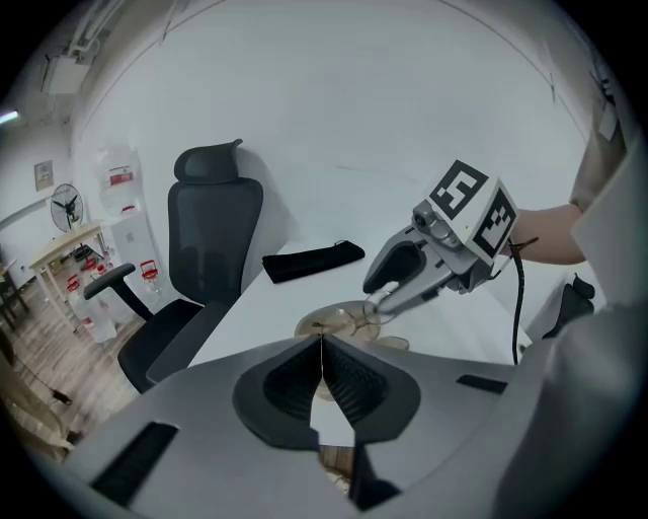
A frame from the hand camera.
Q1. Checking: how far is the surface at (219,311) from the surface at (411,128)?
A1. 0.820 m

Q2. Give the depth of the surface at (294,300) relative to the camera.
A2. 0.338 m

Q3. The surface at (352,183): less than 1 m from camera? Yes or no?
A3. yes

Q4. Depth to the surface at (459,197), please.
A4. 0.104 m

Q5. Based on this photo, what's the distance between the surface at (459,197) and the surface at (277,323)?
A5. 0.325 m

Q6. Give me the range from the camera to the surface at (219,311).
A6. 0.323 m

